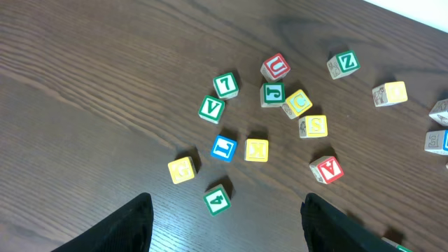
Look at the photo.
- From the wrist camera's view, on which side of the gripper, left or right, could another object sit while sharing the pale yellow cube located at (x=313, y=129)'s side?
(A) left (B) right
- (B)
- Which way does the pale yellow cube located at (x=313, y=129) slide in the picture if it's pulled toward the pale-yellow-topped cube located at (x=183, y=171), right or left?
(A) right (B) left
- (B)
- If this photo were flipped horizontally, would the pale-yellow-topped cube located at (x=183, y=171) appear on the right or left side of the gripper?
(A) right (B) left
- (A)
